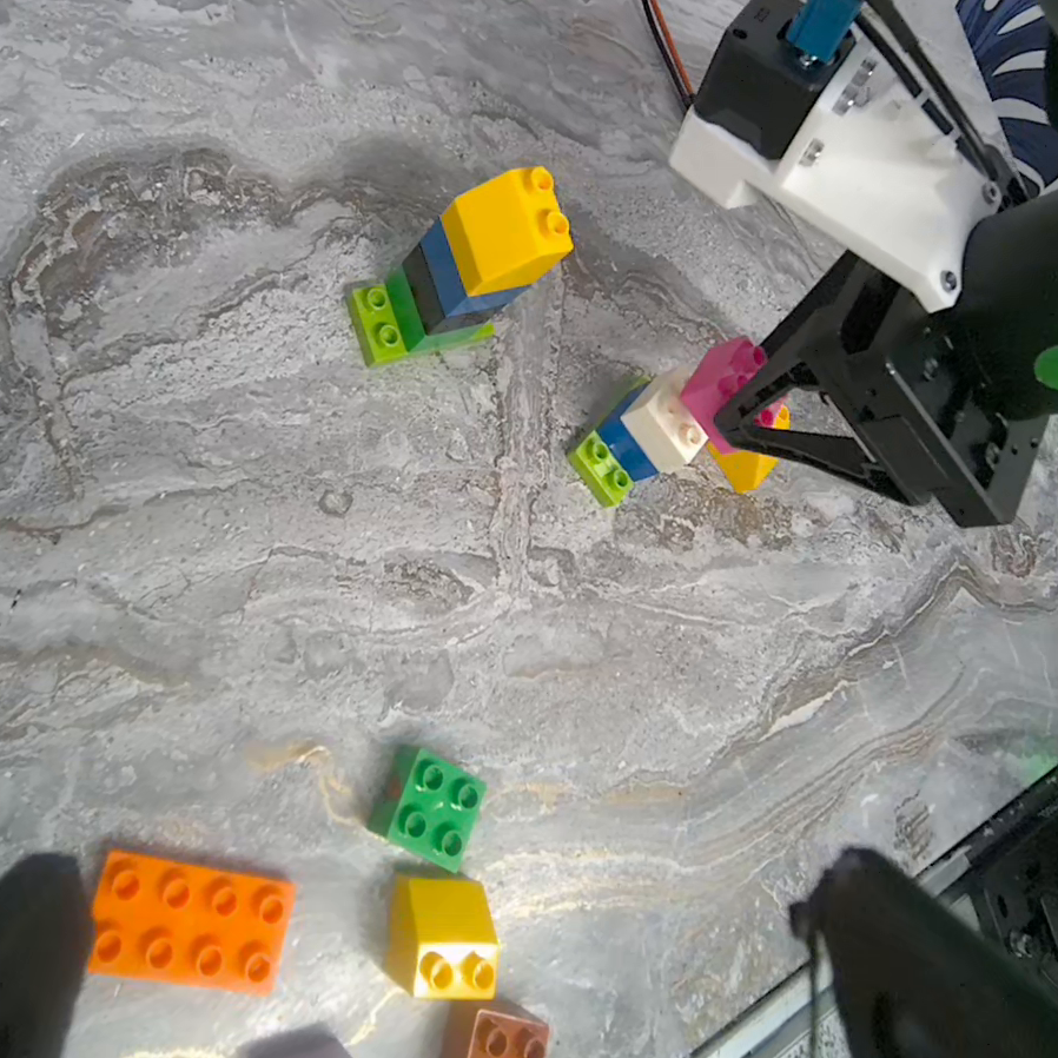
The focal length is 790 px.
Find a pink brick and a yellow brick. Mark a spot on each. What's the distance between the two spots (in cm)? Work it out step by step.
Pink brick: pixel (729, 362), depth ≈ 33.2 cm
Yellow brick: pixel (502, 219), depth ≈ 28.0 cm
Gap in the image plane ≈ 10.7 cm
Depth gap = 33.2 − 28.0 = 5.2 cm
Total distance = √(gap in the image plane² + depth gap²) = √(10.7² + 5.2²) = 11.9 cm
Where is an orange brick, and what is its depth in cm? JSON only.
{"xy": [187, 921], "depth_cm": 25.4}
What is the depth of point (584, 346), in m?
0.397
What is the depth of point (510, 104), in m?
0.415
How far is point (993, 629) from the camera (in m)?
0.487
